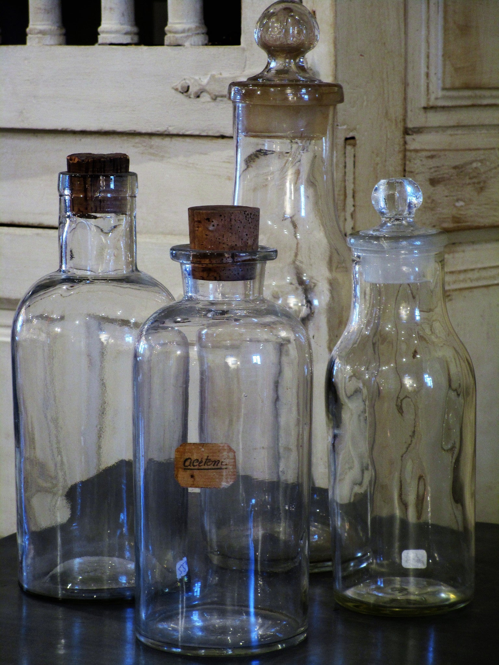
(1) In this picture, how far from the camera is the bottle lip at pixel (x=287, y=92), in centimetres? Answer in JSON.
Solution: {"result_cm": 89.2}
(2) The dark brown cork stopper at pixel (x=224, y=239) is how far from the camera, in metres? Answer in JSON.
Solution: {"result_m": 0.769}
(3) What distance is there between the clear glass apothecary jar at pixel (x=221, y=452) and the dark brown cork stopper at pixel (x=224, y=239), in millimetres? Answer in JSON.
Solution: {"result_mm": 127}
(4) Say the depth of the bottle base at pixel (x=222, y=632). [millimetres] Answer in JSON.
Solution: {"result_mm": 774}
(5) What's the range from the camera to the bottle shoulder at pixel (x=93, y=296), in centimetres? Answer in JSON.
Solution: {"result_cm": 87.5}
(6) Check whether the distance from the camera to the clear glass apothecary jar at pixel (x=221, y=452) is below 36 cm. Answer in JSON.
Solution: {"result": false}
